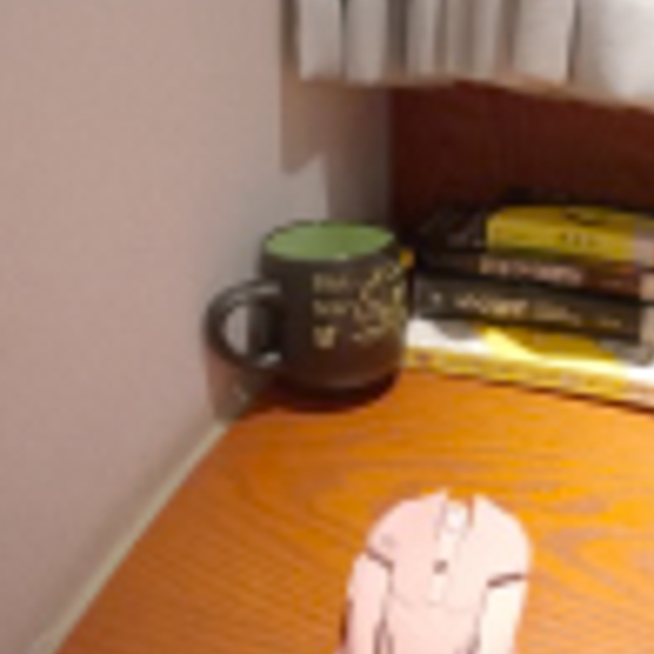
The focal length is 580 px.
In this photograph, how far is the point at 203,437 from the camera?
332 mm

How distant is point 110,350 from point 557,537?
0.740ft

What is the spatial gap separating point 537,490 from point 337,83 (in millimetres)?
332

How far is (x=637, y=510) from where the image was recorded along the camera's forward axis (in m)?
0.26

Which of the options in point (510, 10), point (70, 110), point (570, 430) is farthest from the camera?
point (570, 430)

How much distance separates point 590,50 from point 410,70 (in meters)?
0.13

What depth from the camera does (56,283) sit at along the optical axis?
22.1 cm

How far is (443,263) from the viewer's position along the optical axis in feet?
1.33

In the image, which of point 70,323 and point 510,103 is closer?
point 70,323

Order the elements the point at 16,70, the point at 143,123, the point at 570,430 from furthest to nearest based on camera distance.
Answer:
1. the point at 570,430
2. the point at 143,123
3. the point at 16,70

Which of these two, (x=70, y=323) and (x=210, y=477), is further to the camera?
(x=210, y=477)

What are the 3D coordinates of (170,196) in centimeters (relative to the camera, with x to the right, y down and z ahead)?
(-7.8, -6.8, 28.2)

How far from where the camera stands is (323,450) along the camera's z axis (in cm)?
32.2

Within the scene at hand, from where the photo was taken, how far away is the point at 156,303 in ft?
0.93

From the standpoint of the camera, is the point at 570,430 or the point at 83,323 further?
the point at 570,430

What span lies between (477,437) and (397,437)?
0.05 m

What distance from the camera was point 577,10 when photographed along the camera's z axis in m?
0.26

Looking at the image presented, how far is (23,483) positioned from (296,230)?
0.22 m

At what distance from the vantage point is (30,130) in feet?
0.64

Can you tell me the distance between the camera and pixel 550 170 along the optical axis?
1.632ft

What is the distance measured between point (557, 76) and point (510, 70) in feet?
0.09

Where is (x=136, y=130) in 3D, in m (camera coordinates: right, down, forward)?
(-0.088, -0.096, 0.250)

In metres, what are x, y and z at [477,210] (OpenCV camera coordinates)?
(0.126, -0.107, 0.494)
